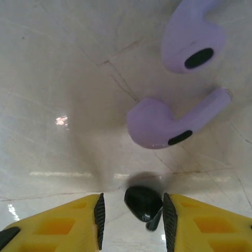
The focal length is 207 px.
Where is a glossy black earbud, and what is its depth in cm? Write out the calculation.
Pixel: (143, 200)
Opposite edges: (134, 215), (158, 193)
Apparent size = √((158 - 134)² + (215 - 193)²) = 33 px
Actual size ≈ 1.4 cm
Distance = focal length × actual size / apparent size = 207 × 1.4 / 33 = 8.8 cm
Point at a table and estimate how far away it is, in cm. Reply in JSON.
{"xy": [44, 78], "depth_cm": 6.7}
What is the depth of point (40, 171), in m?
0.093
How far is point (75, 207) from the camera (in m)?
0.076
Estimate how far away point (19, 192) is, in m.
0.103
